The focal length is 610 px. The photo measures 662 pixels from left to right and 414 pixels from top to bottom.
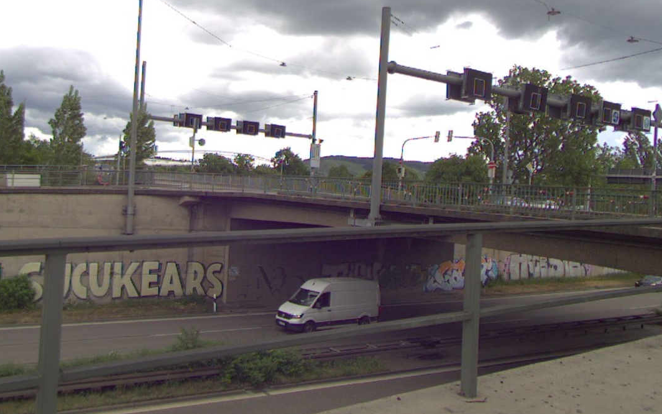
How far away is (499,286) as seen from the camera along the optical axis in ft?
173

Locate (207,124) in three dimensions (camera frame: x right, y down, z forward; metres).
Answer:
(-11.75, -7.52, 56.80)

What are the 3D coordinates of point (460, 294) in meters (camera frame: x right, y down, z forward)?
(9.29, 6.17, 47.60)

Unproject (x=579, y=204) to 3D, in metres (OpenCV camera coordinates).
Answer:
(7.30, -0.10, 19.74)

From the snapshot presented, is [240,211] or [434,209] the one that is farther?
[240,211]

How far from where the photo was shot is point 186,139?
3587 centimetres

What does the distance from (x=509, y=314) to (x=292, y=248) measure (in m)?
13.9

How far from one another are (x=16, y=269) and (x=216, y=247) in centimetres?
1206

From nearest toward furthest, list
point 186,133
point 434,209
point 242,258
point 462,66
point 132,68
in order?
point 434,209 < point 462,66 < point 132,68 < point 186,133 < point 242,258

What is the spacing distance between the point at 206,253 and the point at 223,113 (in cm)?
2249

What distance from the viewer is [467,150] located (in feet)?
254

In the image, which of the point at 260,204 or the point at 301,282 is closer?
the point at 260,204

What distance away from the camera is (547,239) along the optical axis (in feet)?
71.8

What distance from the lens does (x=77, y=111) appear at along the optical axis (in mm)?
43009

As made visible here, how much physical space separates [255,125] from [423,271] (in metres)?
21.2

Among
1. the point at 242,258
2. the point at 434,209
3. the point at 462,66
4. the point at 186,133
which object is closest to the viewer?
the point at 434,209

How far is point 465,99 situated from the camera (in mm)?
30138

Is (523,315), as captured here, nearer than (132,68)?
No

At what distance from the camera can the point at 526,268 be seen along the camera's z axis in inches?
2403

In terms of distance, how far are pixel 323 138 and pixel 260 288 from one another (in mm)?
27049

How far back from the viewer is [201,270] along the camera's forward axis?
3731 centimetres

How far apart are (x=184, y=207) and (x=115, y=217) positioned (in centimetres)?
437

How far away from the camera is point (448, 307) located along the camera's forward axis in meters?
41.1
